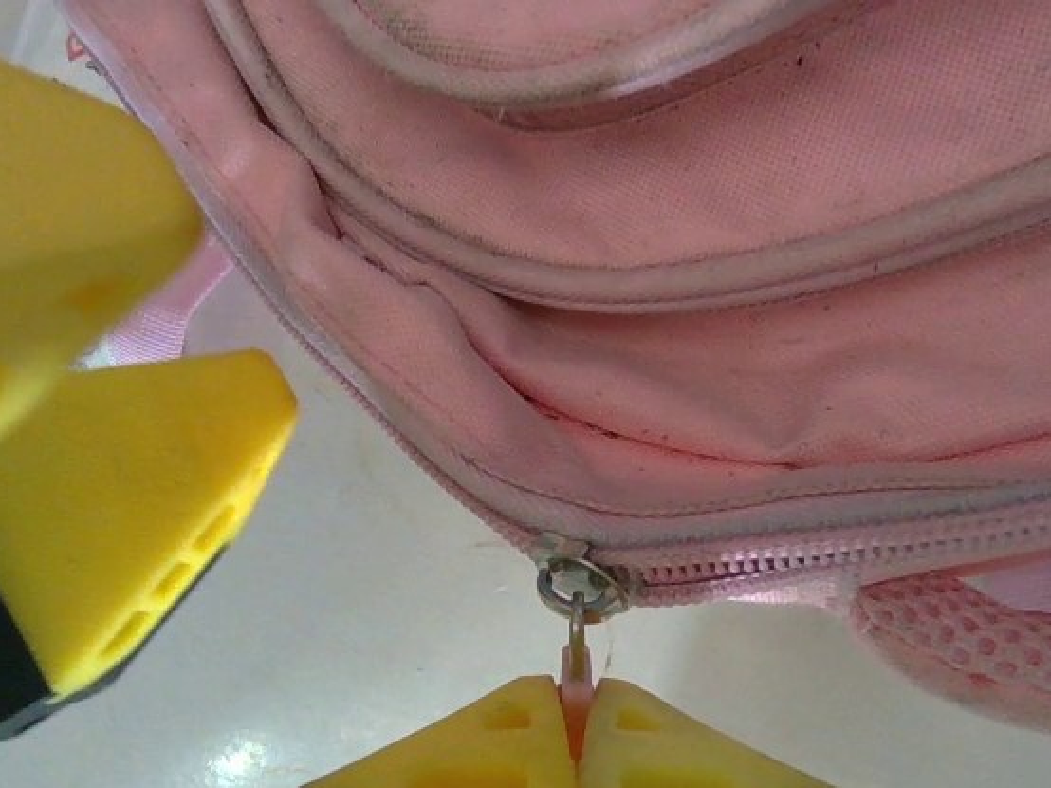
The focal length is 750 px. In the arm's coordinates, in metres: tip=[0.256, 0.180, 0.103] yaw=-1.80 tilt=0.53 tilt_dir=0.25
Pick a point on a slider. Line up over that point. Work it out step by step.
Slider: at (573, 576)
Going straight down, the gripper lands at: (670, 598)
Gap right in the image ≈ -0.009 m
Gap up in the image ≈ 0.014 m
Image right, in the arm's axes = (cos(yaw), sin(yaw)) = (cos(-1.80), sin(-1.80)) = (-0.227, -0.974)
Image up, in the arm's axes = (-sin(yaw), cos(yaw)) = (0.974, -0.227)
Move = gap right × image right + gap up × image up = -0.009 × (-0.227, -0.974) + 0.014 × (0.974, -0.227) = (0.016, 0.006) m
Target = tip + move = (0.256, 0.180) + (0.016, 0.006) = (0.272, 0.186) m
Distance to move = √(0.016² + 0.006²) = 0.017 m
Lined up already (within 0.02 m)? 0.017 < 0.02, so yes
